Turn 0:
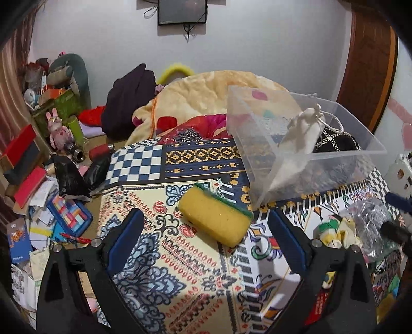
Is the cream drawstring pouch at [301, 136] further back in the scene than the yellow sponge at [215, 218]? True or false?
true
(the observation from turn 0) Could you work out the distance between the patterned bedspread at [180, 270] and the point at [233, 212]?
71 mm
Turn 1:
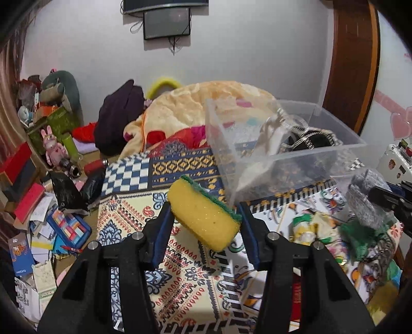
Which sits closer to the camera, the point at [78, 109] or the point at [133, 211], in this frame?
the point at [133, 211]
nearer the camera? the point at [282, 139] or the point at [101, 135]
the point at [282, 139]
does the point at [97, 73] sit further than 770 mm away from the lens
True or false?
true
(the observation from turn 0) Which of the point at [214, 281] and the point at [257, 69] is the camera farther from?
the point at [257, 69]
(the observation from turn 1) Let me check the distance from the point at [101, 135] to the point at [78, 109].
1034 mm
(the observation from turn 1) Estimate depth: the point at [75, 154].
647 mm
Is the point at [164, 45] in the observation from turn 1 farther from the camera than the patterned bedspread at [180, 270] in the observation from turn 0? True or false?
true
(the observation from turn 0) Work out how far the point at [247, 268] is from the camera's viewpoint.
116 mm
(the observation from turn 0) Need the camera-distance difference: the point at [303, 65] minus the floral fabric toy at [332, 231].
1172 mm
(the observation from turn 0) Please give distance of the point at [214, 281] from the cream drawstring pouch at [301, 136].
162 mm
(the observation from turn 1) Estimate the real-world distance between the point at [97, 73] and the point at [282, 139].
1614 mm
